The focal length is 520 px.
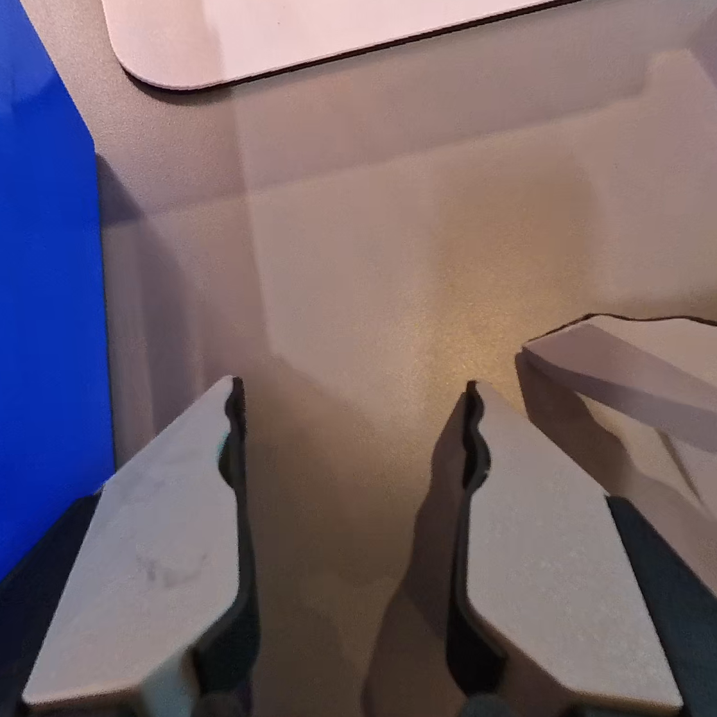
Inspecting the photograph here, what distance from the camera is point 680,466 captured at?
0.145 metres

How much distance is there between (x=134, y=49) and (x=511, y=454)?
0.651 ft

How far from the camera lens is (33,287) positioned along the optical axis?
4.64 inches

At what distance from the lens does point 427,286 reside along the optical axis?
0.169 metres

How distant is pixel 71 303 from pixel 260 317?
53 millimetres

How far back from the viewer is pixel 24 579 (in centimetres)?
7.1

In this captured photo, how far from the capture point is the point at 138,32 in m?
0.206

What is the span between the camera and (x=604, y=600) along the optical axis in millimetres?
69

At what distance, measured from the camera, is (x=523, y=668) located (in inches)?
2.37

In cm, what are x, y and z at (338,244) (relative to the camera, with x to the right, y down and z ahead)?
(-0.6, -3.5, 17.6)

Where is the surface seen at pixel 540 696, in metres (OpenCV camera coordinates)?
(0.023, 0.042, 0.059)

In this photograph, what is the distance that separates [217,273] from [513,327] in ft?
0.315

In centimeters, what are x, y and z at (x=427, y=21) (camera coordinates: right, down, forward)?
(2.5, -11.9, 20.5)

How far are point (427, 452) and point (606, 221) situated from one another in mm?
97

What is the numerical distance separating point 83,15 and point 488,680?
258mm

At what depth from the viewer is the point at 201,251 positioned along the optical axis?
0.577 feet

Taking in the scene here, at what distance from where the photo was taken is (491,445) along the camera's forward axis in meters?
0.101
